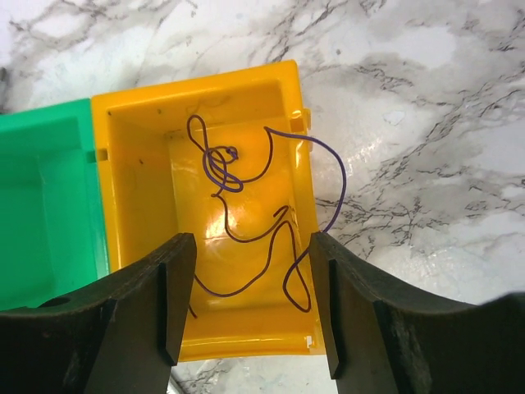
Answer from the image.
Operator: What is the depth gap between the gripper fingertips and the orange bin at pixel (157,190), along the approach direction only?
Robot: 72 mm
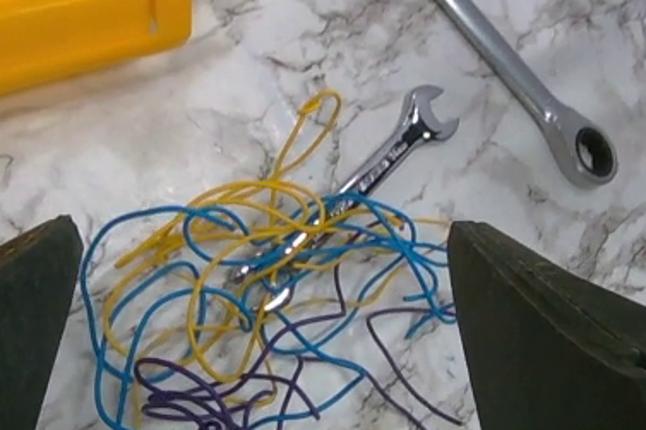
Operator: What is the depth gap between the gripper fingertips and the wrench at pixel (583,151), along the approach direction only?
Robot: 153 mm
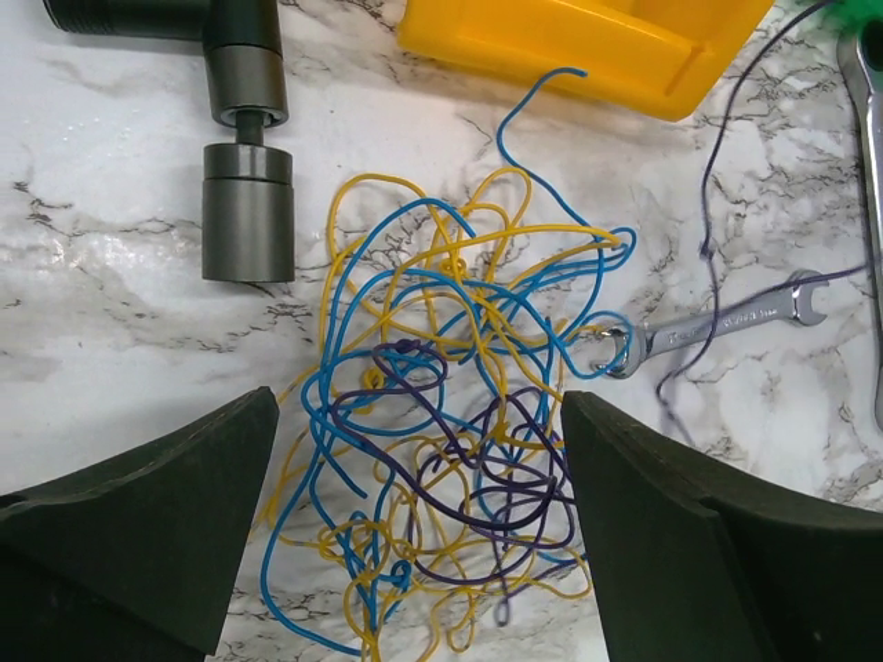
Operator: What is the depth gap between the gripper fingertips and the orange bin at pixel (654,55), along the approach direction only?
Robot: 119 mm
